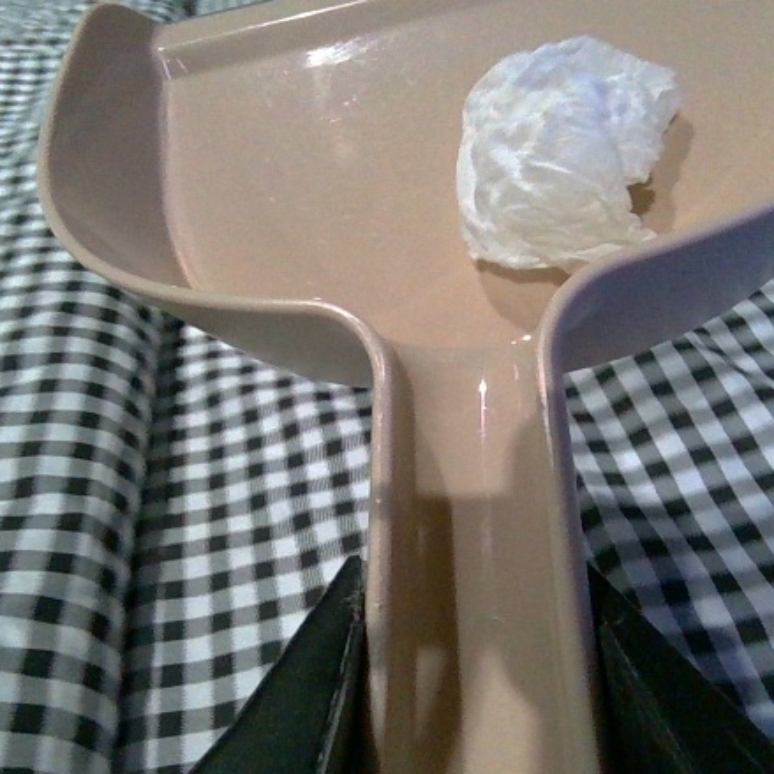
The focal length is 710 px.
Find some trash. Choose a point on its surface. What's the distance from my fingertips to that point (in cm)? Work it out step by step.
Where the fingertips would meet: at (466, 581), depth ≈ 10.2 cm
Trash: at (561, 150), depth ≈ 14.9 cm
Forward = object depth - fingertip depth = 14.9 - 10.2 = 4.7 cm
Right of the fingertips ≈ 2.4 cm
Down from the fingertips ≈ -8.1 cm
Total distance = √(forward² + right² + down²) = √(4.7² + 2.4² + (-8.1)²) = 9.7 cm
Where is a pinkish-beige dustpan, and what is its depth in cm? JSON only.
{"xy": [316, 193], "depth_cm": 20.1}
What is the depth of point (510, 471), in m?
0.103
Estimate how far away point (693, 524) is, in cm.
29.1
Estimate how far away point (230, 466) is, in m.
0.369
